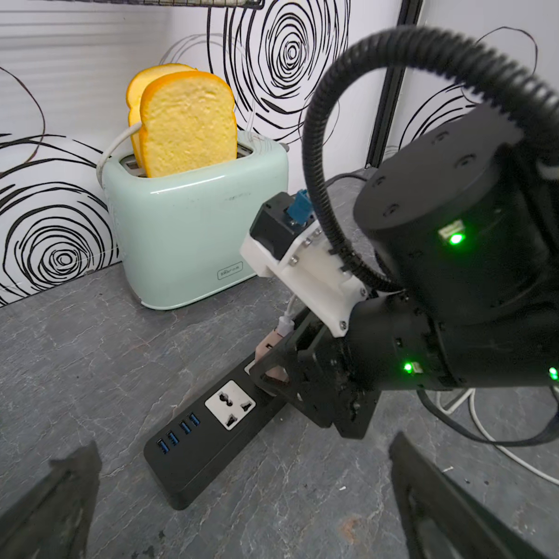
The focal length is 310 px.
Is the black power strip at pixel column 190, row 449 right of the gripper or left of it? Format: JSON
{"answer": "left"}
